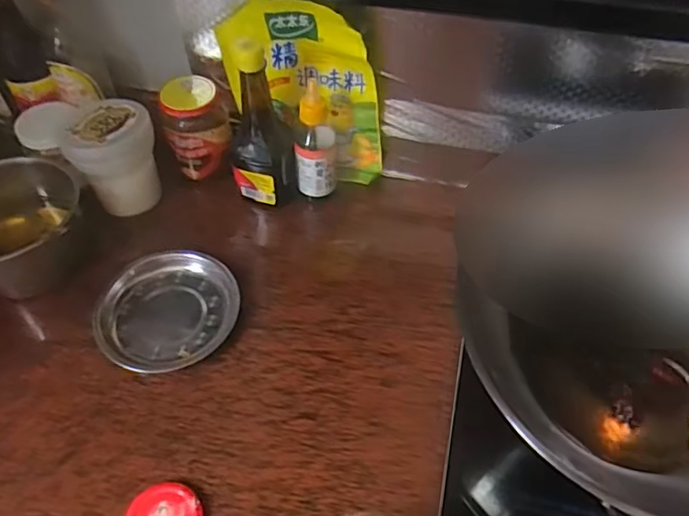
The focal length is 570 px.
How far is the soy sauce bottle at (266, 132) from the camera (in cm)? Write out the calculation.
Opposite edges: (258, 42), (258, 203)
Actual size ≈ 18.7 cm
Size in pixels = 203 − 42 = 161 px
Depth = focal length × actual size / size in pixels = 570 × 18.7 / 161 = 66.2 cm
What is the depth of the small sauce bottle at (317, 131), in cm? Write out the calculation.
Opposite edges: (315, 81), (314, 198)
Actual size ≈ 14.0 cm
Size in pixels = √((315 − 314)² + (198 − 81)²) = 117 px
Depth = focal length × actual size / size in pixels = 570 × 14.0 / 117 = 68.2 cm
